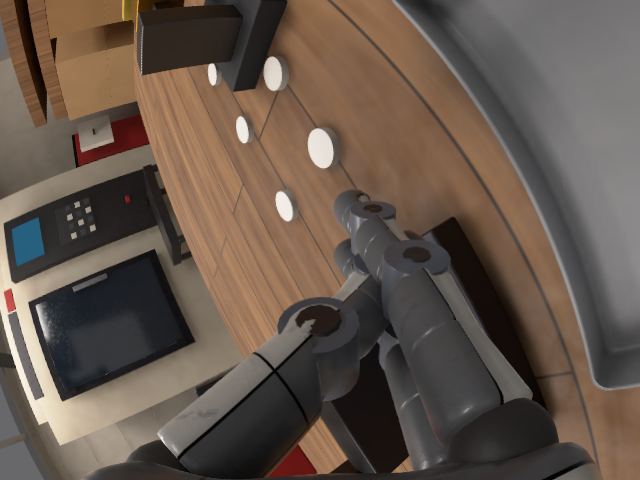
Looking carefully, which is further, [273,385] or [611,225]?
[611,225]

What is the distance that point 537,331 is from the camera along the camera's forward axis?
0.162 metres

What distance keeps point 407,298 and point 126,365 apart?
3561 millimetres

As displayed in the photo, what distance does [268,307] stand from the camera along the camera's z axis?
557 mm

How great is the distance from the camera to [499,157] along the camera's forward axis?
152mm

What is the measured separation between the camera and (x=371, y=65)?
0.197 metres

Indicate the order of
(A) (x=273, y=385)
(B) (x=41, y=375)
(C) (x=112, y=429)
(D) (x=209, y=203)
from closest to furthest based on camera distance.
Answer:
(A) (x=273, y=385)
(D) (x=209, y=203)
(B) (x=41, y=375)
(C) (x=112, y=429)

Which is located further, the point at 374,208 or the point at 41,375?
the point at 41,375

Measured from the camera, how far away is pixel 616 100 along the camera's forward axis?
0.278ft

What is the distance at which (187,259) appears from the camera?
3.505m

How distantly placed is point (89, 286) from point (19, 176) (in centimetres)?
395.3

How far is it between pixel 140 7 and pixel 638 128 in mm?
419

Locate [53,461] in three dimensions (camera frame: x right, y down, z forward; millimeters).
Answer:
(-4472, 3717, 2893)

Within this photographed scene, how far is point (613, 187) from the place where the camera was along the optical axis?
0.100m

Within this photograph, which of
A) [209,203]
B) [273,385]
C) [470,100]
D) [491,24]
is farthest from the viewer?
[209,203]

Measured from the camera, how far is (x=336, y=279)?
335 mm

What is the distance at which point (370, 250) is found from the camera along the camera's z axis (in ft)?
0.296

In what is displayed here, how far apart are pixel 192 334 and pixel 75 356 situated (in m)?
1.397

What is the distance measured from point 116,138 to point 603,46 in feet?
16.529

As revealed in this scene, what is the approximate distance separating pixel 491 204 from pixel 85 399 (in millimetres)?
3854

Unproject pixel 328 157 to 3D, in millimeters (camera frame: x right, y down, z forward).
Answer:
(7, -70, 260)

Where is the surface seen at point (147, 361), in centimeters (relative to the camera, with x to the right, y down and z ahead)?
(-182.1, 128.3, 278.1)

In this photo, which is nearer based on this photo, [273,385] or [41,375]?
[273,385]
